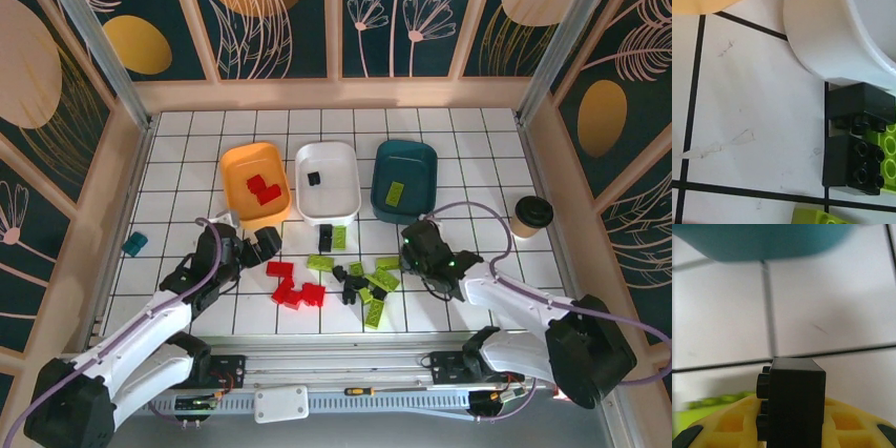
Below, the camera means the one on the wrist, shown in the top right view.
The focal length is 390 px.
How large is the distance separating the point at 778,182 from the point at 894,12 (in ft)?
0.63

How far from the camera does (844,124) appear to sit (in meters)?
0.26

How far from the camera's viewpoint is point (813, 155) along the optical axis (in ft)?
0.84

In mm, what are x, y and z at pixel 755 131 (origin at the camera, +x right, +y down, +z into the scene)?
(-17, 11, 230)

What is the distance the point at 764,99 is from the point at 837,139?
0.05 meters

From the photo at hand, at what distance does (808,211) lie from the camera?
0.23 metres

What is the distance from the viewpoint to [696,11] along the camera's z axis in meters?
0.20

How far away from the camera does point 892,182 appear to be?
0.953 feet

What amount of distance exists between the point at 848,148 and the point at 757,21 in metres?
0.10

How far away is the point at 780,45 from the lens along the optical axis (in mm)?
253

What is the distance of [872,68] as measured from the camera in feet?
0.71

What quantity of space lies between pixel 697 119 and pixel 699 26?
0.05m

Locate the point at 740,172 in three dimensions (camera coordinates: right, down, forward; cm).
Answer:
(-2.5, 3.2, 21.8)

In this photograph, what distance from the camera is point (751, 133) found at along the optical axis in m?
0.23

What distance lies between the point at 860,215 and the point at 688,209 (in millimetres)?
126

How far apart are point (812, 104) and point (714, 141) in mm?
79

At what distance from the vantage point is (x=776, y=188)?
0.23 metres

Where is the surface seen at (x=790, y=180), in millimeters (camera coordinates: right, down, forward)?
(3, 40, 241)
